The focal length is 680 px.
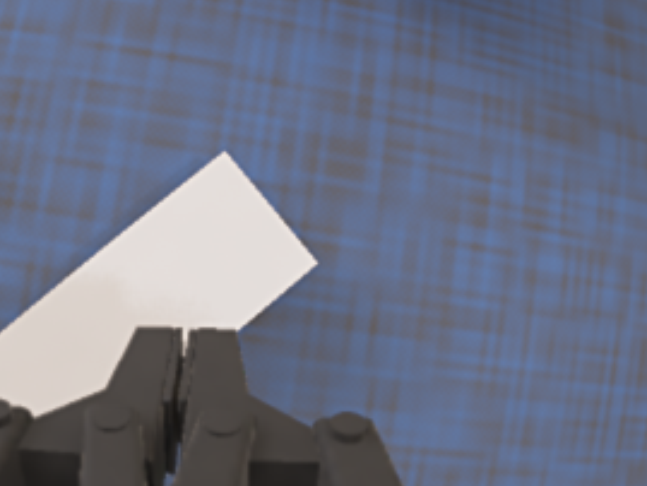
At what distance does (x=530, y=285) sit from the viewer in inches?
9.84

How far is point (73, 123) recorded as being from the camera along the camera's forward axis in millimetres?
219

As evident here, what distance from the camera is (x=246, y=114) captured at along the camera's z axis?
233 millimetres

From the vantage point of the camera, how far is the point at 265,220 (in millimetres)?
199

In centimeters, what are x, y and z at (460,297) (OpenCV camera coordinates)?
(5.0, 1.9, 24.3)

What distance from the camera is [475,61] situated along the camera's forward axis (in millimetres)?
254

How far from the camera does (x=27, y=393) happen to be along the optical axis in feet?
0.586

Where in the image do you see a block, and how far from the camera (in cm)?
(145,280), 18.9 cm

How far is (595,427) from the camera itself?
0.823ft

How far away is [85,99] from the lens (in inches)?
8.70
